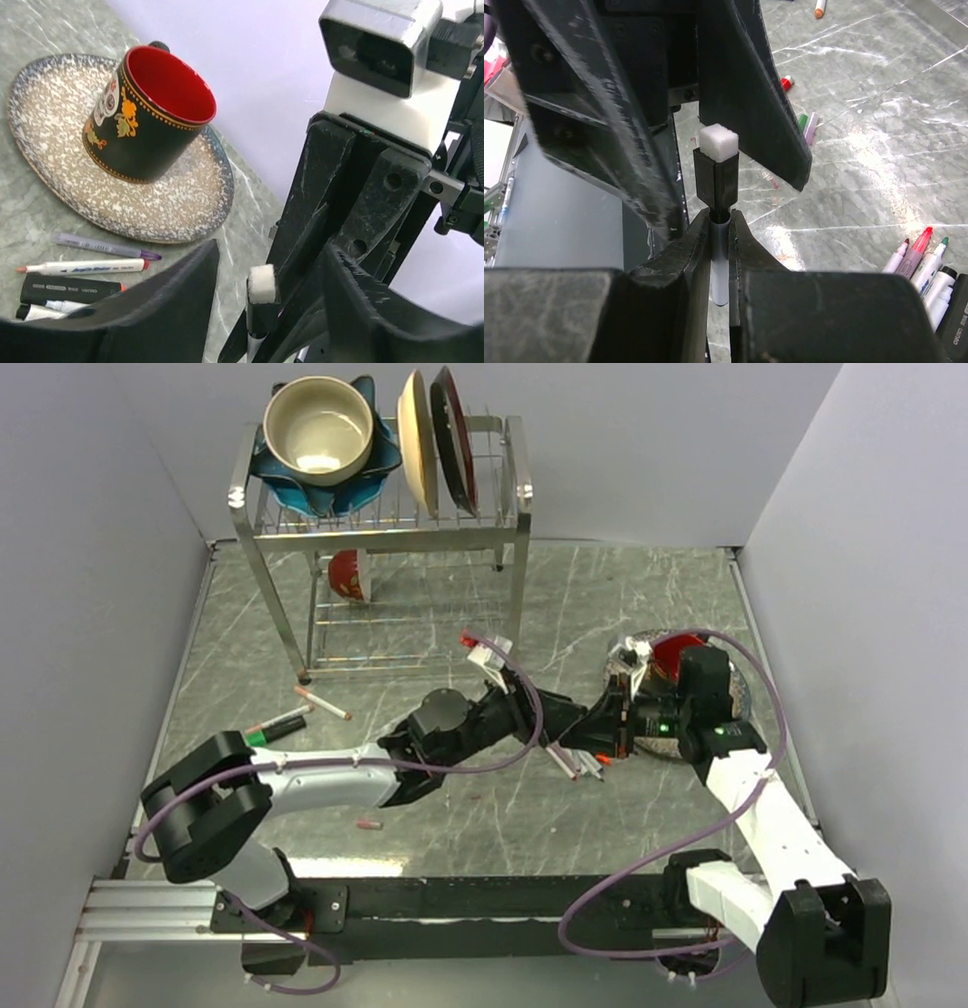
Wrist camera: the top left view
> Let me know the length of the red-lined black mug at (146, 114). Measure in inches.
6 in
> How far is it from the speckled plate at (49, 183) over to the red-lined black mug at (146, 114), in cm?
11 cm
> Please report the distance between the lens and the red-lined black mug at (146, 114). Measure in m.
0.33 m
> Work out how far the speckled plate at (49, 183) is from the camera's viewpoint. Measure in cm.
32 cm
